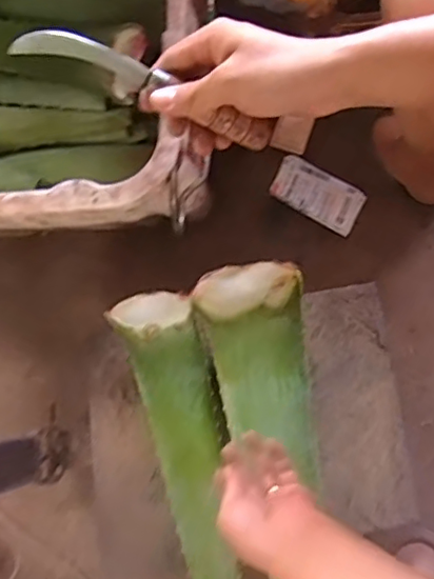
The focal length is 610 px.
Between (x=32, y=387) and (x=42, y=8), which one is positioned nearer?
(x=42, y=8)

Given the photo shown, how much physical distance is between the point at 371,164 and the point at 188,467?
0.480m

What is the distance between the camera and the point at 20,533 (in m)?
0.984

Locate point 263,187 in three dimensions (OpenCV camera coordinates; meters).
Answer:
(0.074, -0.159, 0.929)

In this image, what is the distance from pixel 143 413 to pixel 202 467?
108 millimetres

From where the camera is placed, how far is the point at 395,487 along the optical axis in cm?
81.8

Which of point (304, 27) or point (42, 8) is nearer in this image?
point (42, 8)

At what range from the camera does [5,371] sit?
1.025 m

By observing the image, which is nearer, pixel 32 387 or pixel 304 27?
pixel 304 27

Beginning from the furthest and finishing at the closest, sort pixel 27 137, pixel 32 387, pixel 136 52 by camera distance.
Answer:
pixel 32 387
pixel 27 137
pixel 136 52

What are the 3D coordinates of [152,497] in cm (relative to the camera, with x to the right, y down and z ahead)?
(-7.1, 24.9, 83.6)

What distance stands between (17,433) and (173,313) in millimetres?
338

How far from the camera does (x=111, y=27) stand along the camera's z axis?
2.555ft

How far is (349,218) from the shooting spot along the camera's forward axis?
0.919 metres

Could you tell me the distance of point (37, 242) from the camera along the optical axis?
103.7 centimetres

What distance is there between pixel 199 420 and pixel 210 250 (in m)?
0.255

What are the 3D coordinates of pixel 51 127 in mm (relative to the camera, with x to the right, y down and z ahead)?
(-218, -222, 842)

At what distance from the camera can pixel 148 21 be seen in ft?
2.617

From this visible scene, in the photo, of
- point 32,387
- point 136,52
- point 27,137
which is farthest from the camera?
point 32,387

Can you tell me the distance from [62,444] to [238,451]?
1.237 feet

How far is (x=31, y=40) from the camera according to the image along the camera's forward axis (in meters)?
0.403

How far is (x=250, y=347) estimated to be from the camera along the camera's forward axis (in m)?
0.766

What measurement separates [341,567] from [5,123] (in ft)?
2.194
